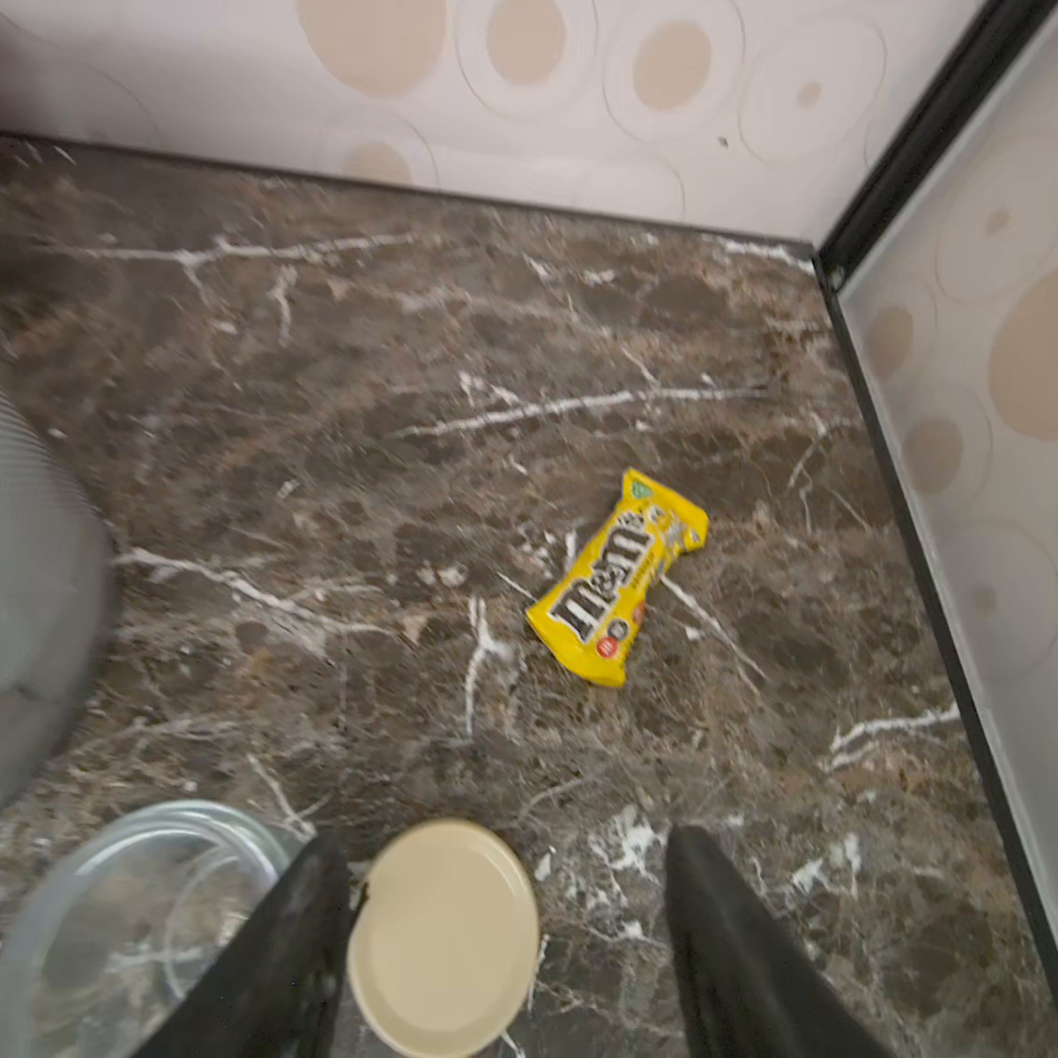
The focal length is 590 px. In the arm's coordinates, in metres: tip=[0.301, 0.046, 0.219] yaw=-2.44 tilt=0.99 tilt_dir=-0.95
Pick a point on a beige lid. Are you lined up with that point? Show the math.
Beige lid: at (443, 953)
Going straight down, the gripper lands at: (455, 882)
Gap right in the picture ≈ -0.004 m
Gap up in the picture ≈ -0.024 m
Picture right, in the arm's axes = (cos(yaw), sin(yaw)) = (cos(-2.44), sin(-2.44)) = (-0.764, -0.645)
Picture up, in the arm's axes = (-sin(yaw), cos(yaw)) = (0.645, -0.764)
Move = gap right × picture right + gap up × picture up = -0.004 × (-0.764, -0.645) + (-0.024) × (0.645, -0.764) = (-0.012, 0.021) m
Goal = tip + move = (0.301, 0.046) + (-0.012, 0.021) = (0.289, 0.067) m
Length of the move = √((-0.012)² + 0.021²) = 0.024 m
Lined up (within 0.02 m)? 0.024 ≥ 0.02, so no
